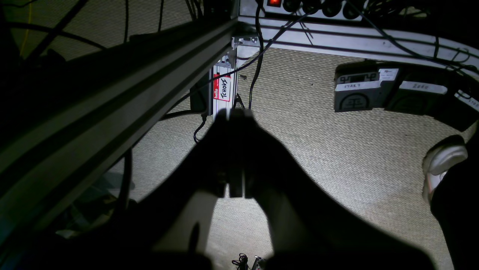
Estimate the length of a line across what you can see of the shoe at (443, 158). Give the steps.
True size ≈ 18.0 cm
Edges: (423, 185), (461, 136)
Size in the image = √((461 - 423)² + (185 - 136)²) = 62 px
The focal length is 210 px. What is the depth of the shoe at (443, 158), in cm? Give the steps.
Depth = focal length · true size / size in the image = 210 · 18.0 / 62 = 61.0 cm
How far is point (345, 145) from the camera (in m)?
0.651
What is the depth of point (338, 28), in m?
0.429
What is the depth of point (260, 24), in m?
0.458
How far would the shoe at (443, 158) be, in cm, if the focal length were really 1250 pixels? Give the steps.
Depth = focal length · true size / size in the image = 1250 · 18.0 / 62 = 362.9 cm
